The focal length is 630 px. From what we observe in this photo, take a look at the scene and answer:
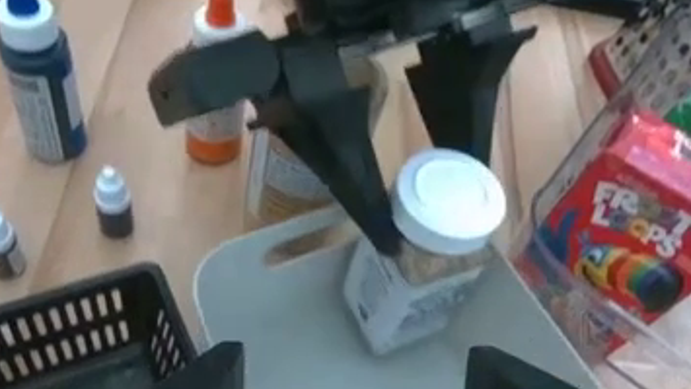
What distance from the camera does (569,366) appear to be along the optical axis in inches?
10.72

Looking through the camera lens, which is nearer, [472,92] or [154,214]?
[472,92]

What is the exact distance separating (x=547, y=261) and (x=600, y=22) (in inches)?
12.79

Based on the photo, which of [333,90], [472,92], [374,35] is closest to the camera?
[333,90]

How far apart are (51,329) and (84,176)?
12.2cm

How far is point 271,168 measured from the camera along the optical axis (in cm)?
31.3

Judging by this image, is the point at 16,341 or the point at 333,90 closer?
the point at 333,90

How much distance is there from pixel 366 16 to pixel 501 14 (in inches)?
2.60

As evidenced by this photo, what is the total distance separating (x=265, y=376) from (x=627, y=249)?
18.7cm

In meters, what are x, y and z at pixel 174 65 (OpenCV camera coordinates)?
(-0.055, -0.041, 0.203)

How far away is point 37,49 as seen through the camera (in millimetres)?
309

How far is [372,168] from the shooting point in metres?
0.245

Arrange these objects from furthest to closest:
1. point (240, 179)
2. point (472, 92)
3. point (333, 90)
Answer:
point (240, 179)
point (472, 92)
point (333, 90)

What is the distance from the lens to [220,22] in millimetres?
324

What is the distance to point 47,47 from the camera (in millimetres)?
311

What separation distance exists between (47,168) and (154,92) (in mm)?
177

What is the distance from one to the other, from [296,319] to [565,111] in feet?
0.929

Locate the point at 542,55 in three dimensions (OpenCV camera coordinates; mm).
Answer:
(157, -110, 531)

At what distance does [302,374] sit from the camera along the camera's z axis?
31.6cm

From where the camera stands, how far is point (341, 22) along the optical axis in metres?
0.233

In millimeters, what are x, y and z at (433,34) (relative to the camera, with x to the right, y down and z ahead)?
(36, -66, 272)

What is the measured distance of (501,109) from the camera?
47.8 centimetres

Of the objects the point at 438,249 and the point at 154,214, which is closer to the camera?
the point at 438,249
